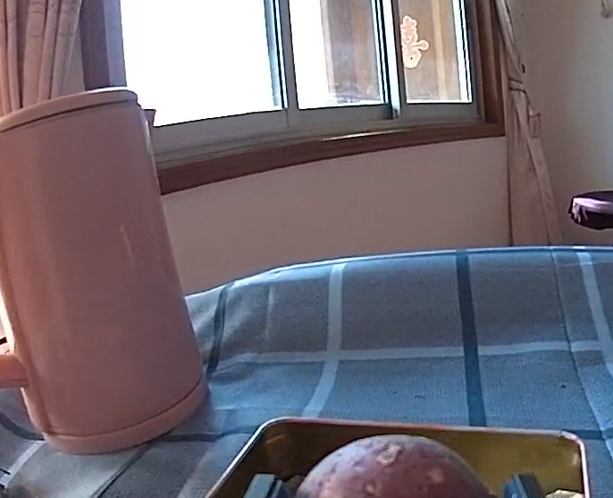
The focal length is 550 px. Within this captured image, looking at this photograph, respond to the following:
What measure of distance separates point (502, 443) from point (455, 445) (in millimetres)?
22

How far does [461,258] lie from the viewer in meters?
0.443

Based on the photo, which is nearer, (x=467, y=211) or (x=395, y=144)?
(x=395, y=144)

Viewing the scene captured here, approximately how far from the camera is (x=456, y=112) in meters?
2.170

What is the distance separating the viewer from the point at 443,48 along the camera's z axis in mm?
2194

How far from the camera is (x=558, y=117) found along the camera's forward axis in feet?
7.927

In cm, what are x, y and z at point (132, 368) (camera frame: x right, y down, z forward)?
(-11.7, 7.4, 34.3)

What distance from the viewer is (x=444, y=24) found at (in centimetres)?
218.5

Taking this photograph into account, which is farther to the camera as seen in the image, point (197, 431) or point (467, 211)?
point (467, 211)

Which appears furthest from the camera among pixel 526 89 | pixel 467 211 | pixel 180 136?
pixel 526 89

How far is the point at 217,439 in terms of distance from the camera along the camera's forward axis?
1.066ft

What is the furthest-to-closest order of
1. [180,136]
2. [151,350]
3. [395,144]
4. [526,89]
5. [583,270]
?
[526,89] → [395,144] → [180,136] → [583,270] → [151,350]

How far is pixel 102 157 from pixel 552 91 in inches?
100.38

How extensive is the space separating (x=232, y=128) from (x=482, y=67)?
53.59 inches

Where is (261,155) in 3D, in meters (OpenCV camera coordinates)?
(-0.117, -0.239, 1.378)

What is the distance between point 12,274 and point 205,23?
3.945 feet

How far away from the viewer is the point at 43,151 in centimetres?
30.5

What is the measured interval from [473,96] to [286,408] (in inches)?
86.18

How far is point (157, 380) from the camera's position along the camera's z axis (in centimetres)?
35.5

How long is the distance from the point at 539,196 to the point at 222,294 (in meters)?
2.151

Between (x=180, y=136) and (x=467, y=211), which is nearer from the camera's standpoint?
(x=180, y=136)

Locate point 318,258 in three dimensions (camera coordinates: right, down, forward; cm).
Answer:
(3.4, 2.8, 154.7)

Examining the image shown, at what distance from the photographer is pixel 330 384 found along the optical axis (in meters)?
0.379
